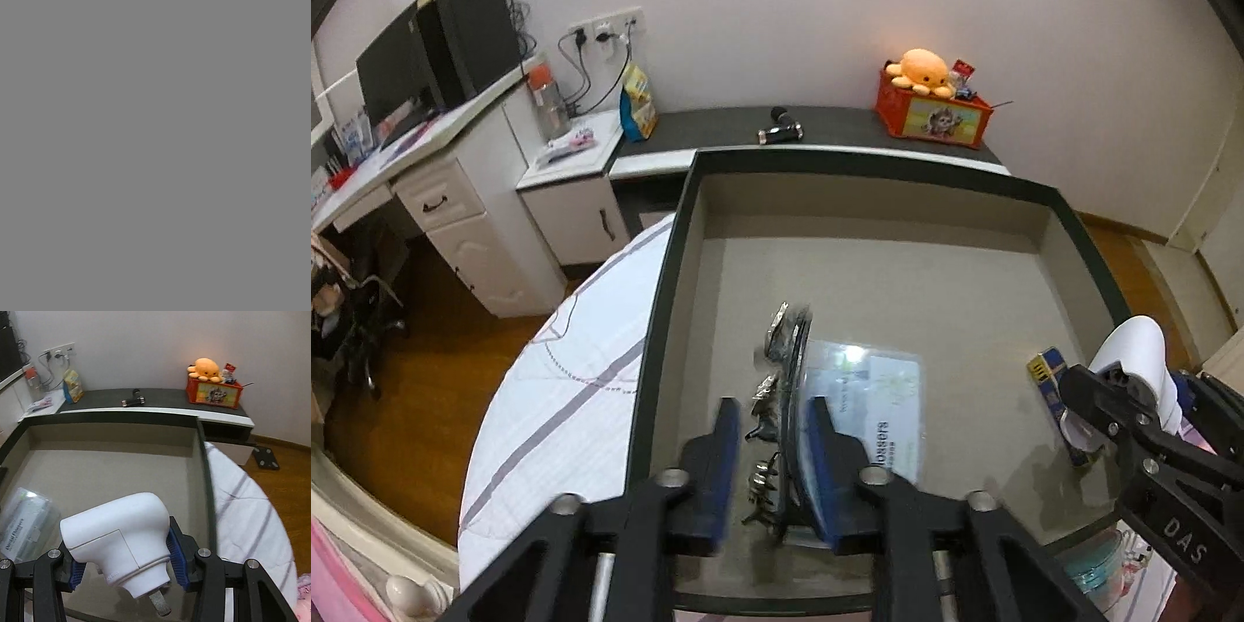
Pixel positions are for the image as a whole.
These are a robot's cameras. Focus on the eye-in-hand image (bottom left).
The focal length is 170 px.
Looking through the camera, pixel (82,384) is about 107.9 cm away.
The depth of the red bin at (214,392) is 93.1 cm.
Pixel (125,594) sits 12.7 cm from the camera.
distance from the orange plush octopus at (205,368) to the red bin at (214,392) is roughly 15.4 cm
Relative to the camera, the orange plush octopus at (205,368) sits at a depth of 83.9 cm.
